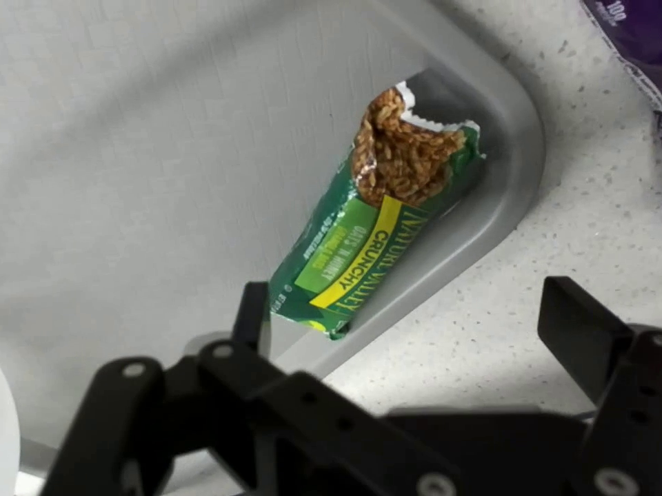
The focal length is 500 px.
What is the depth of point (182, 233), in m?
0.235
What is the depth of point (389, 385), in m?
0.308
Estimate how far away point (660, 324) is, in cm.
26.0
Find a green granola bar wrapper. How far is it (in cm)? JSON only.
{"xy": [412, 152], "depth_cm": 18.6}
